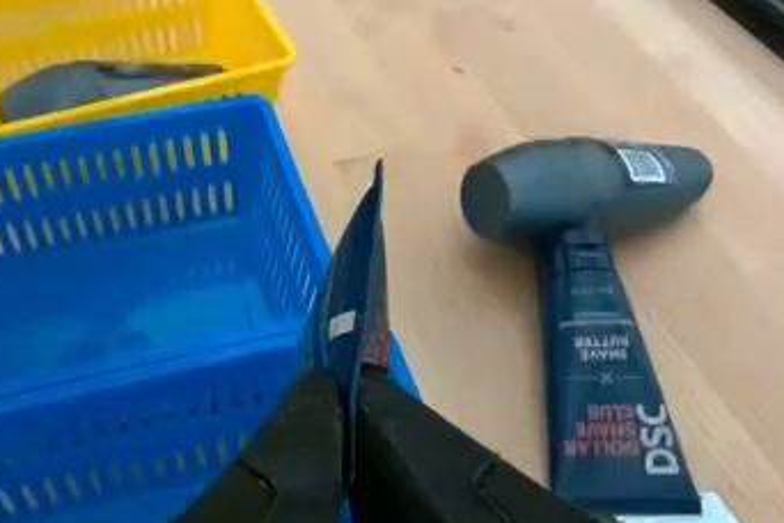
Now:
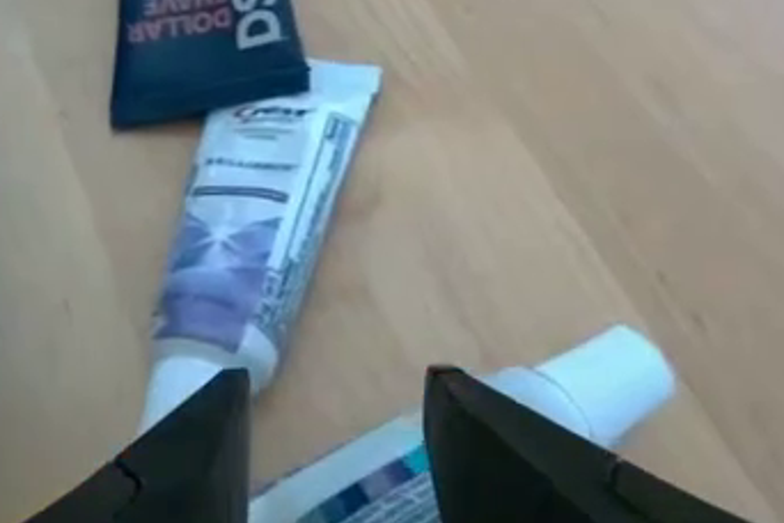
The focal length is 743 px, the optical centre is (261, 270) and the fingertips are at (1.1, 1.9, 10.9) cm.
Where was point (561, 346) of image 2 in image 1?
out of view
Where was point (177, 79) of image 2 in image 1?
[602, 488]
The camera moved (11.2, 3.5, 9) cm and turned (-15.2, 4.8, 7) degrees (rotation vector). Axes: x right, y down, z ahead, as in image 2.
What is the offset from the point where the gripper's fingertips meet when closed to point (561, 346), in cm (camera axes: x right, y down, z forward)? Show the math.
In image 1: out of view, so can't triangulate
Estimated depth ≈ 14.4 cm
Right of the camera = (x - centre x) * depth / focal length = (561 - 261) * 14.4 / 743 = 5.8 cm
Down from the camera = (y - centre y) * depth / focal length = (346 - 270) * 14.4 / 743 = 1.5 cm
Offset = (right, down, depth) - fingertips = (5.8, 1.5, 14.4) - (1.1, 1.9, 10.9) = (4.7, -0.4, 3.5) cm
Would the fingertips close on that exact spot? no
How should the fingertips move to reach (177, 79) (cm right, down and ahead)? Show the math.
In image 1: (602, 488)
Lens distortion: small
Without the rotation = (602, 488) rotated by (15.2, -4.8, -7) degrees = (530, 245)
Disparity in x = 530 - 177 = 353 px
Pixels from centre = 530 - 261 = 269 px
Depth = (focal length * move right - pixels from centre * move ahead) / disparity = (743 * 11.2 - 269 * 9) / 353 = (8321.6 - 2421) / 353 = 5900.6 / 353 = 16.7 cm
Right of the camera = (x - centre x) * depth / focal length = (177 - 261) * 16.7 / 743 = -1.9 cm
Down from the camera = (y - centre y) * depth / focal length = (79 - 270) * 16.7 / 743 = -4.3 cm
Offset = (right, down, depth) - fingertips = (-1.9, -4.3, 16.7) - (1.1, 1.9, 10.9) = (-3.0, -6.2, 5.8) cm
Would the fingertips close on that exact spot? no
